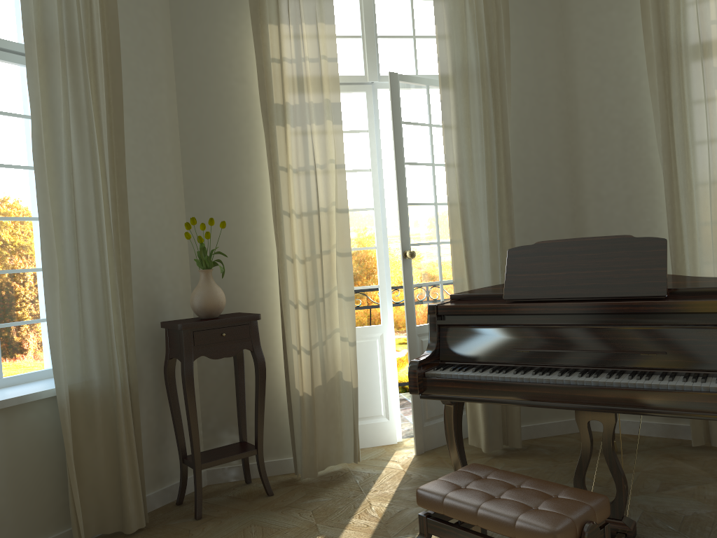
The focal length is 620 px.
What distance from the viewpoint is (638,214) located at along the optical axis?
4.39 m

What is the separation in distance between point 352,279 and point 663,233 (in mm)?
2191

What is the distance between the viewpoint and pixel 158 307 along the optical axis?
3.84 m

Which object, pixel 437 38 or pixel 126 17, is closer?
pixel 126 17

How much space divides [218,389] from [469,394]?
1927mm

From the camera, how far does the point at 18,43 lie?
349 cm

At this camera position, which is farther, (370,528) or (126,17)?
(126,17)

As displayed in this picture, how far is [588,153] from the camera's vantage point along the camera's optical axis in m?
4.56

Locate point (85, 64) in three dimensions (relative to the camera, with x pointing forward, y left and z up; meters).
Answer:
(3.27, 1.44, 1.08)

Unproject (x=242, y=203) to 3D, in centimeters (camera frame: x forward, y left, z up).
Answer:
(413, 77, 44)

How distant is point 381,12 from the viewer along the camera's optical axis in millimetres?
4645

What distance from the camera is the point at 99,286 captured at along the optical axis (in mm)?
3289

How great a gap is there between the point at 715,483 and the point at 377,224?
2.68m

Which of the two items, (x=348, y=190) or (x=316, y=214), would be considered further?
(x=348, y=190)

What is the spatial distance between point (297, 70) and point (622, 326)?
100.0 inches

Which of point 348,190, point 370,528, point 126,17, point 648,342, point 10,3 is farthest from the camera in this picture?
point 348,190

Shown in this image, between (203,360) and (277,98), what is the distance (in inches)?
69.8

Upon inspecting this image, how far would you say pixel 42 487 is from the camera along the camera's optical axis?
10.4 ft

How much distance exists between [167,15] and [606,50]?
9.98 feet

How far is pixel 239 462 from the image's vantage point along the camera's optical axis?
4134 millimetres

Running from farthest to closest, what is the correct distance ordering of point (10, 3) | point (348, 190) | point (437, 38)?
point (348, 190) > point (437, 38) > point (10, 3)

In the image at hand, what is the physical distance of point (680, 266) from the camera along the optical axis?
13.4 ft

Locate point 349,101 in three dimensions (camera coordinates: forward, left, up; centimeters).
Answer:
(460, 6, 124)
